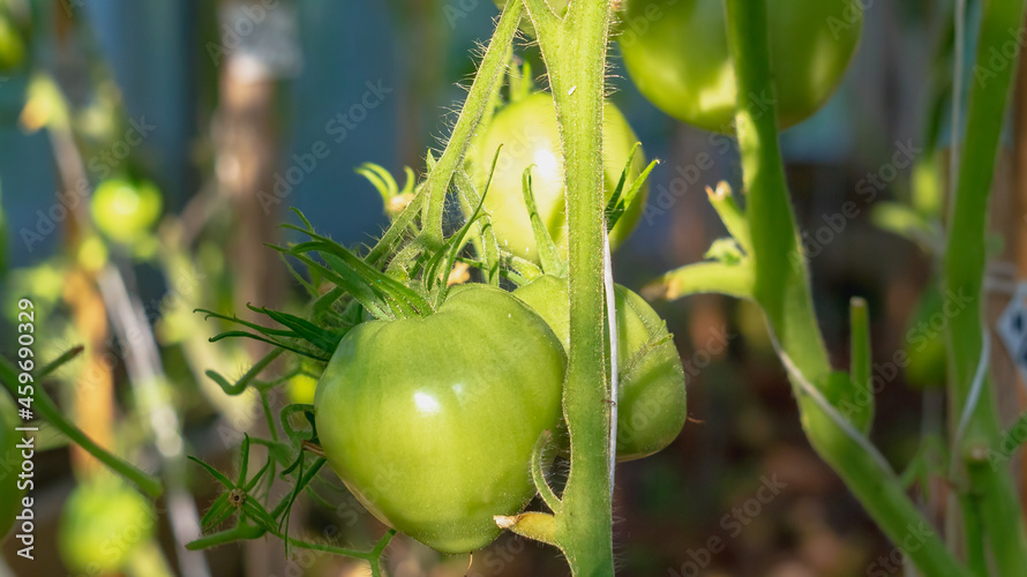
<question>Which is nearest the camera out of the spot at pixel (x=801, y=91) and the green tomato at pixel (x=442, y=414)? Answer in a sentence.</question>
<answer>The green tomato at pixel (x=442, y=414) is the nearer one.</answer>
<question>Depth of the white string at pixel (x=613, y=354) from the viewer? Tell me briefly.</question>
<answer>0.411 m or so.</answer>
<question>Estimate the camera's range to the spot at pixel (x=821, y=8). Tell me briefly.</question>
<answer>About 0.525 m.</answer>
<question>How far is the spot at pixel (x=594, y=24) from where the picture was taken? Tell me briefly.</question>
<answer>Around 0.408 m.</answer>
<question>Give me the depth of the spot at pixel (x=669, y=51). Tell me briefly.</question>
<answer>About 0.525 m from the camera.</answer>
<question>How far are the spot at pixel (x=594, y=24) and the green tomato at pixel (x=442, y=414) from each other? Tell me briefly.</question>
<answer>Somewhere around 0.112 m.</answer>
